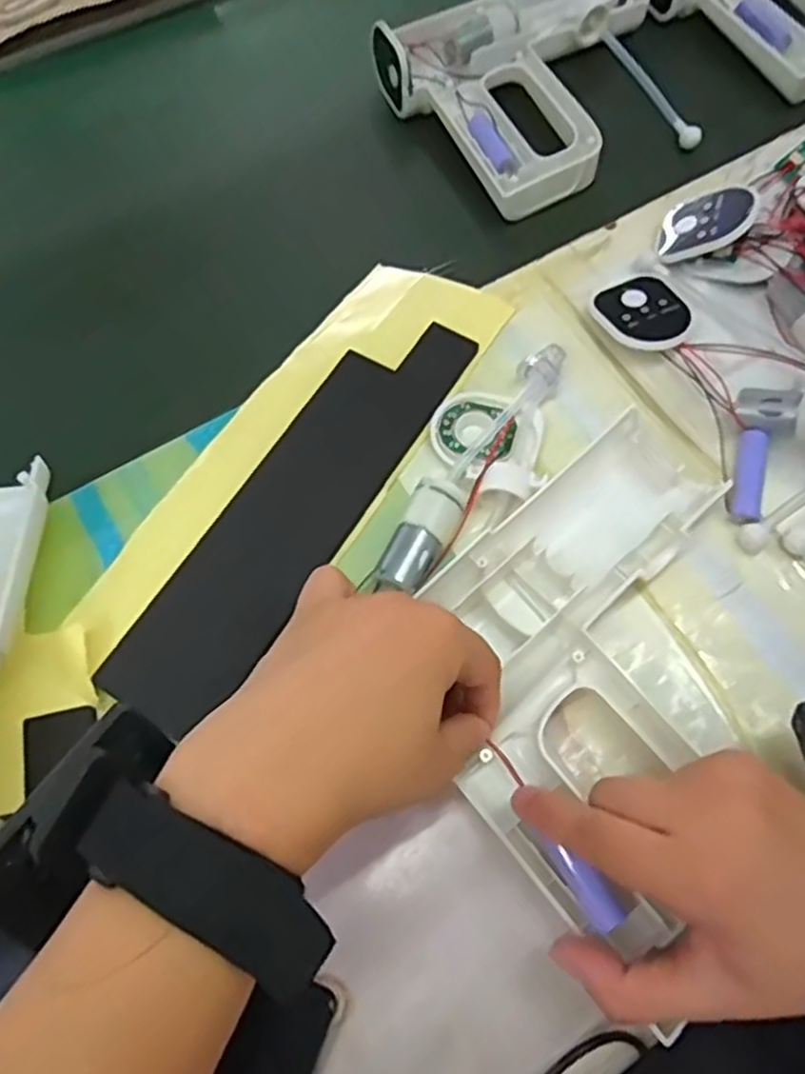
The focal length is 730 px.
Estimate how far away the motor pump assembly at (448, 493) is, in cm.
37.4
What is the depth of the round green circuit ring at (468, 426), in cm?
38.8
